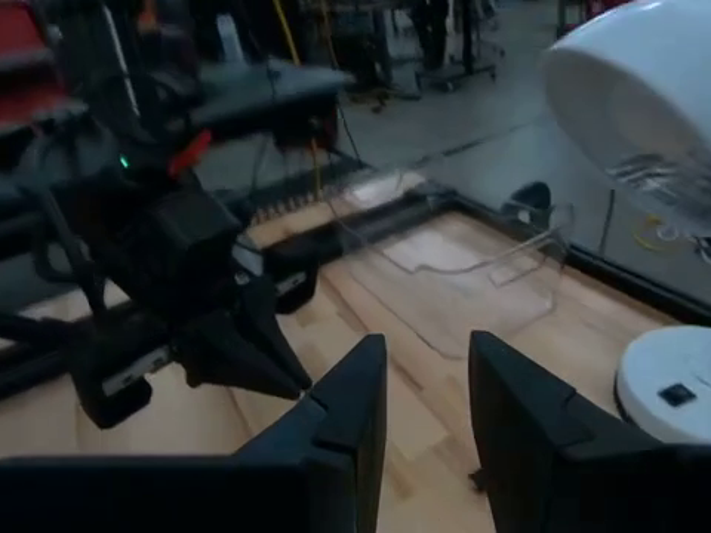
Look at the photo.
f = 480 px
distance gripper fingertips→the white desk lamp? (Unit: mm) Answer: 173
